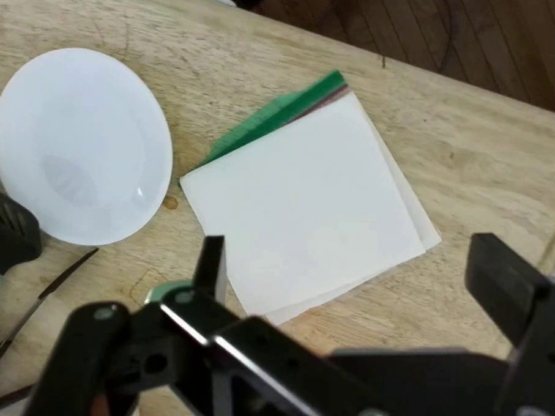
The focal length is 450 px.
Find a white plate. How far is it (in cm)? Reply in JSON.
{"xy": [82, 147], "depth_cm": 40.1}
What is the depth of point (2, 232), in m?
0.425
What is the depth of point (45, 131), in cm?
40.4
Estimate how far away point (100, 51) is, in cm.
38.9
